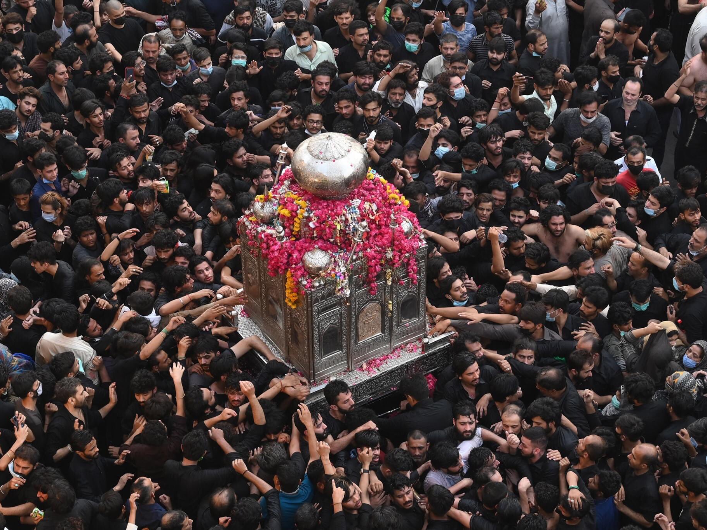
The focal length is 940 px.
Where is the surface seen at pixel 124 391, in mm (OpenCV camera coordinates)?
(-2462, 1358, 10133)

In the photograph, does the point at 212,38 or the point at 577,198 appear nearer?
the point at 577,198

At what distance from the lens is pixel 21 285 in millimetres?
11141

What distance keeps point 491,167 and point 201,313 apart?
4.75 m

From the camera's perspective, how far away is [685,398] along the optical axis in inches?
365

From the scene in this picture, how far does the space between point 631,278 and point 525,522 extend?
4.23m

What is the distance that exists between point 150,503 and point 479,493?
3003 millimetres

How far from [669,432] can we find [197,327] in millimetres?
5128

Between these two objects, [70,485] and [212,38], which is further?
[212,38]

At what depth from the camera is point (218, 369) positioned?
32.0ft

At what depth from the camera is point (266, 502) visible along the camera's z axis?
346 inches

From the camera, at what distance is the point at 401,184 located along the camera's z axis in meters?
12.8

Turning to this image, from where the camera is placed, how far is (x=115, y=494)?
847 cm

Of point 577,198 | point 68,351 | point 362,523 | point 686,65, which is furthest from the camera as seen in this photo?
point 686,65

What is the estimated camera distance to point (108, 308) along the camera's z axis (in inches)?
424

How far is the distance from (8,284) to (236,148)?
145 inches

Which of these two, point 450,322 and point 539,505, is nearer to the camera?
point 539,505

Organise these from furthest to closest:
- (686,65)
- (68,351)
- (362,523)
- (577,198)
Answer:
1. (686,65)
2. (577,198)
3. (68,351)
4. (362,523)

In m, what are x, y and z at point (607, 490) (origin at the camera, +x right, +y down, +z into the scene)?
(2.33, 2.07, 8.62)

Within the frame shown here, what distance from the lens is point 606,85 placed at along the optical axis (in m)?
14.9

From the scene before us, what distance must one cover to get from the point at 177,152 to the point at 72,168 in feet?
4.73

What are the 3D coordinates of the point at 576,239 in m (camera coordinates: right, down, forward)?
(2.78, -0.32, 11.77)

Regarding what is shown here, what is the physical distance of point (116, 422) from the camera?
33.2 feet
